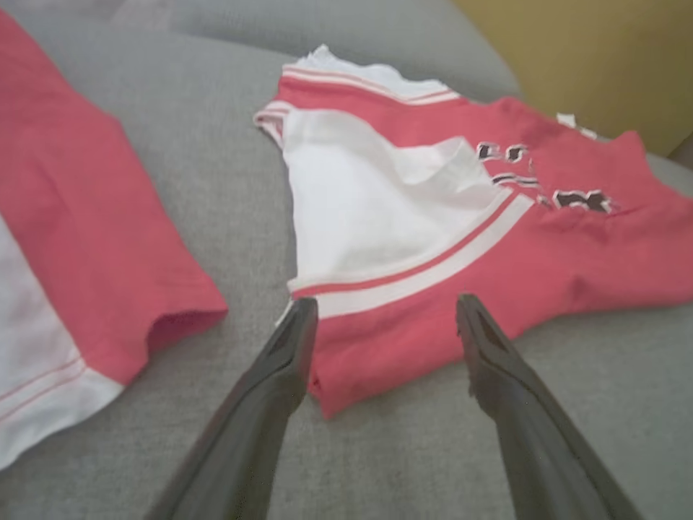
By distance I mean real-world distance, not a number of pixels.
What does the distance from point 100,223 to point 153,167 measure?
6.1 cm

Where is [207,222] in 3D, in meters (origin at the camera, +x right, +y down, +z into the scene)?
(-0.062, -0.017, 0.167)

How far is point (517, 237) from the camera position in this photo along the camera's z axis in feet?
0.59

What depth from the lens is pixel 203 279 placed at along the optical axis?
0.14m

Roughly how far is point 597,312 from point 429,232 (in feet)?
0.38

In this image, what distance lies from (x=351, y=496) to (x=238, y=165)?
16.3cm

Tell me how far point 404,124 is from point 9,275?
23.3 centimetres

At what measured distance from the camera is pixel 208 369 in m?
0.13

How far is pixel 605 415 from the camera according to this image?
15.3 centimetres

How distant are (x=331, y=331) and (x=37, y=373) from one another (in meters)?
0.09

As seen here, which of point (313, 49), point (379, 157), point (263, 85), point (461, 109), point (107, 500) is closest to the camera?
point (107, 500)

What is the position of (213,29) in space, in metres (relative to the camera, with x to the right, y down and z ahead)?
(-0.163, -0.283, 0.455)

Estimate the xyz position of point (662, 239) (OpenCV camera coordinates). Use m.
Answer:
(0.240, -0.016, 0.240)

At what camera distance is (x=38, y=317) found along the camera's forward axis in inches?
4.53

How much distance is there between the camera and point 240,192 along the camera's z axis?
0.18 m

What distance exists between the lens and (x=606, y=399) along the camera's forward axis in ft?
0.52

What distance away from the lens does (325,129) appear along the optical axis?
0.660ft

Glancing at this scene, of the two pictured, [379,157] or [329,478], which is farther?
[379,157]

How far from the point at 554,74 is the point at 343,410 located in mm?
707

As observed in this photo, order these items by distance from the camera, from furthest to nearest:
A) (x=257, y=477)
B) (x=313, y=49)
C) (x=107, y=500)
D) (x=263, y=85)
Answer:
(x=313, y=49), (x=263, y=85), (x=107, y=500), (x=257, y=477)

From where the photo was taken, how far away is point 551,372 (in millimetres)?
159

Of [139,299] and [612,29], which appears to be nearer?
[139,299]

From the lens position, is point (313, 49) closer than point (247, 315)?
No
